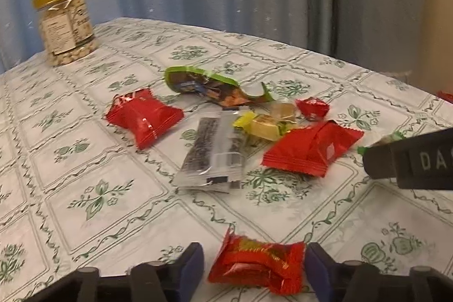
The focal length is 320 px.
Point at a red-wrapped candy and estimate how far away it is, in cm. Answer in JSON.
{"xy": [311, 107], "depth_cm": 25.9}
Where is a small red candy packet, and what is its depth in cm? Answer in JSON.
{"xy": [309, 150], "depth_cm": 20.5}
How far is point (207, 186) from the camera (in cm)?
20.7
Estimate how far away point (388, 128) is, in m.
0.254
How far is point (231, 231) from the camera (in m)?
0.186
